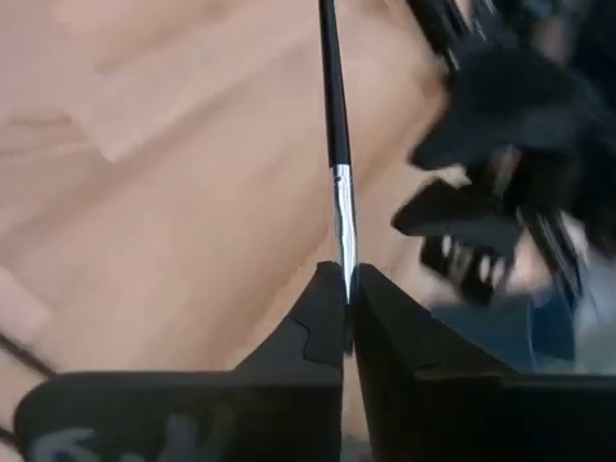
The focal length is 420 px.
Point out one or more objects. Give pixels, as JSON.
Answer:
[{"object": "silver ferrule", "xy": [345, 244]}, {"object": "dark handle", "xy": [329, 77]}]

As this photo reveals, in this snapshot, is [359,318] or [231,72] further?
[231,72]

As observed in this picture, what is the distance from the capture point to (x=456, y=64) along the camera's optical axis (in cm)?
49.2

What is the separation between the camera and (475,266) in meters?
0.254

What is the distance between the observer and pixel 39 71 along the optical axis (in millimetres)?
236

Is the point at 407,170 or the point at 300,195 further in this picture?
the point at 407,170

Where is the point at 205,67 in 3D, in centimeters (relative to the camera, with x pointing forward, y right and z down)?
(30.4, -7.4, -11.9)

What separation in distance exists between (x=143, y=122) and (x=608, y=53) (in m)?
0.254

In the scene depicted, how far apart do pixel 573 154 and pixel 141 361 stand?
259 mm

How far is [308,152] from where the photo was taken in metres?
0.353

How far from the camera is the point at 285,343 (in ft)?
0.213

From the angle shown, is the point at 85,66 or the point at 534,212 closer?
the point at 534,212

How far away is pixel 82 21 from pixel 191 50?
2.75 inches

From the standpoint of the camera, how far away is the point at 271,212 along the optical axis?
0.320 meters

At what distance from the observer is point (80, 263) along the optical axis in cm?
23.3

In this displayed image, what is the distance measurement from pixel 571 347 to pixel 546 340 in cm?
1.9

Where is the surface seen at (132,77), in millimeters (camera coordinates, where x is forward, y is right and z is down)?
(269, -113, -99)

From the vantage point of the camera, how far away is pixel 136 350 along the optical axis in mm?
244
